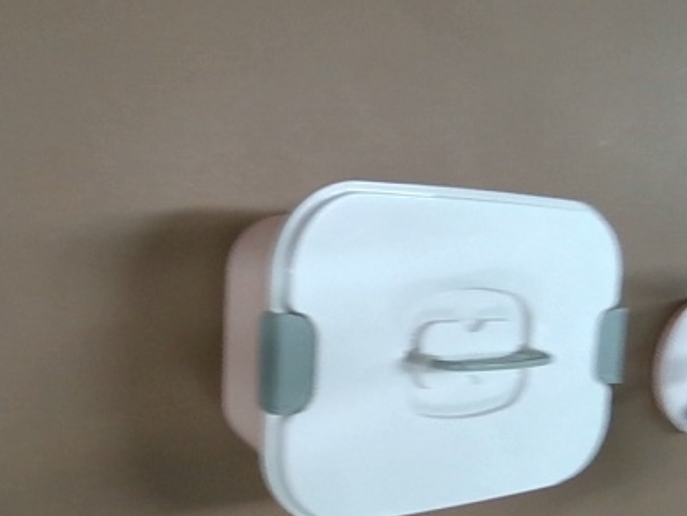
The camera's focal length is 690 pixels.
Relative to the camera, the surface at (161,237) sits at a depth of 53.9 centimeters.
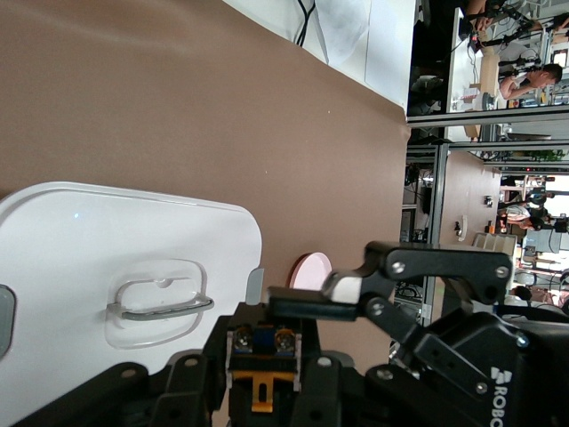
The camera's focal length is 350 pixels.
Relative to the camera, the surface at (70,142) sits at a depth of 43.0 centimeters.
